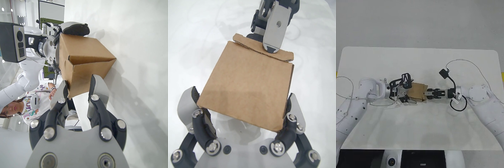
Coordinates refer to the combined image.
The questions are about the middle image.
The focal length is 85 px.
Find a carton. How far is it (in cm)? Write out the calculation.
Location: (247, 83)
Edge pixels: (211, 73), (287, 98)
Size in the image = √((287 − 211)² + (98 − 73)²) = 80 px
Physical size ≈ 8.4 cm
Distance = focal length × physical size ÷ size in the image = 85 × 8.4 ÷ 80 = 8.9 cm
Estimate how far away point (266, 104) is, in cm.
8.4
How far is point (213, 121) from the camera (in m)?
0.14
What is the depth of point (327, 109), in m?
0.17
